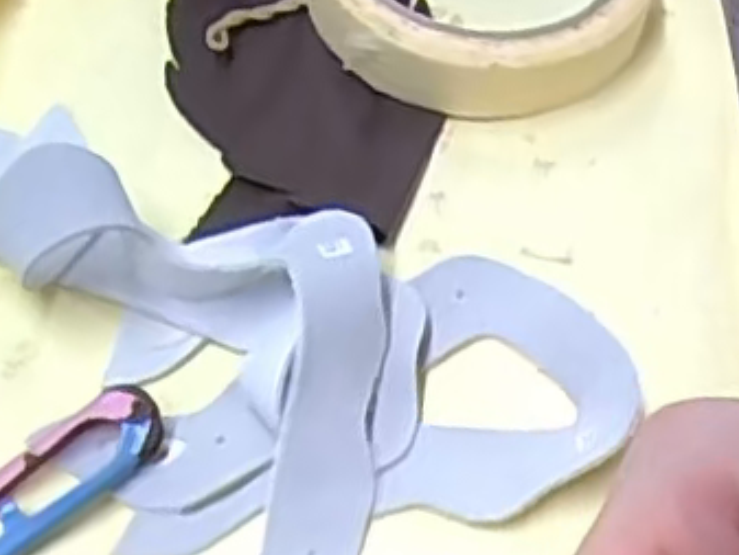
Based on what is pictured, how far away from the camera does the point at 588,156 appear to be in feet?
1.112

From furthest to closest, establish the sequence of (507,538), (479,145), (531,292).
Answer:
1. (479,145)
2. (531,292)
3. (507,538)

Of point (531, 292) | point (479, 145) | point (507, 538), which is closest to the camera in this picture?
point (507, 538)

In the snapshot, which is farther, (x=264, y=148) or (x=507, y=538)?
(x=264, y=148)

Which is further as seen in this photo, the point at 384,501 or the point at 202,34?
the point at 202,34

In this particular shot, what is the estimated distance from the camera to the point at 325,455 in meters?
0.281

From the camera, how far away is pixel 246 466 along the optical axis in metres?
0.282

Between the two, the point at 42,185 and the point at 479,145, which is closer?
the point at 42,185

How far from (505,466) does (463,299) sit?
4.5 centimetres

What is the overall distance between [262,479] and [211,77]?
0.125 meters

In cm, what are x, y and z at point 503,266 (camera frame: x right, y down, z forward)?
(3.4, -0.3, 31.6)

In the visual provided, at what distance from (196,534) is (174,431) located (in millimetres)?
25

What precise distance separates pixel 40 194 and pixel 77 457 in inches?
2.36

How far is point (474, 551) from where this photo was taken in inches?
10.90

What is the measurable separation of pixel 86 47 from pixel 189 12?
0.103 ft

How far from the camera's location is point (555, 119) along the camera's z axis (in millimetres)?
345

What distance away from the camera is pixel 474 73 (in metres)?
0.335

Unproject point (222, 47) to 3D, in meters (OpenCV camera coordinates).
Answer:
(-0.042, -0.065, 0.354)

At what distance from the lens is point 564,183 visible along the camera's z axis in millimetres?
335

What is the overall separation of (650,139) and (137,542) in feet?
0.568

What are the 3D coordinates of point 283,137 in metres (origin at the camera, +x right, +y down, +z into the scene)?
(-0.023, -0.038, 0.341)

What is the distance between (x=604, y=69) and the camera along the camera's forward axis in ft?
1.122

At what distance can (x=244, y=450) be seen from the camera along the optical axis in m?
0.284
